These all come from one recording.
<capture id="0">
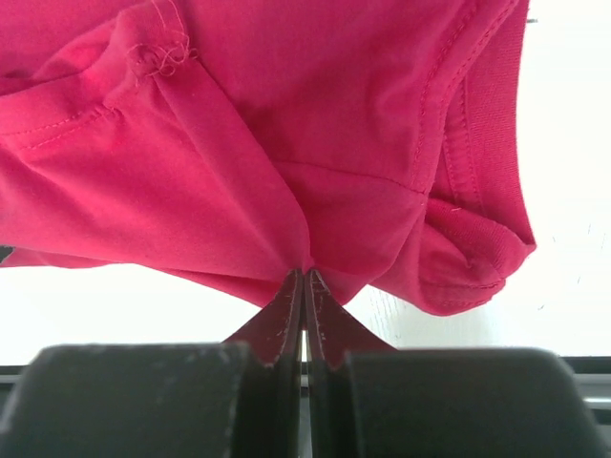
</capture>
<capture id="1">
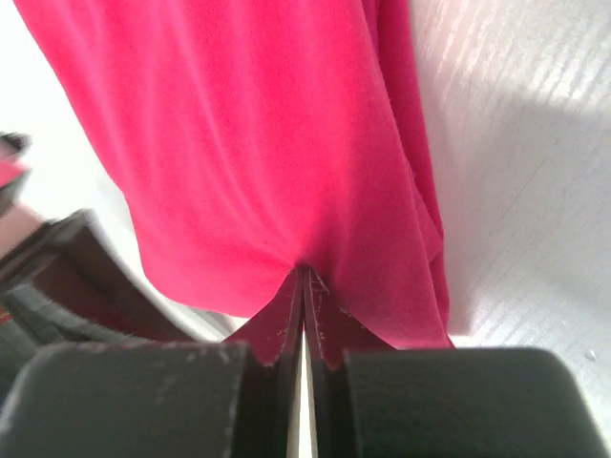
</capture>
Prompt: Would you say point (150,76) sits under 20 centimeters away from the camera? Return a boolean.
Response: true

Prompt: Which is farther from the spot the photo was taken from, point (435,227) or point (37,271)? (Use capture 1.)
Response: point (37,271)

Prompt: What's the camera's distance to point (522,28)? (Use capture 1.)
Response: 8.8 centimeters

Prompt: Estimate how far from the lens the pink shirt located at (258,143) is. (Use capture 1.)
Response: 13.2 centimeters

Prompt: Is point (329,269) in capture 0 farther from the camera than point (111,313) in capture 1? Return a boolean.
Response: false

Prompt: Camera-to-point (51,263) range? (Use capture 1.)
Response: 19.0 centimeters

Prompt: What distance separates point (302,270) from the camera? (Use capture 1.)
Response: 14.0 centimeters

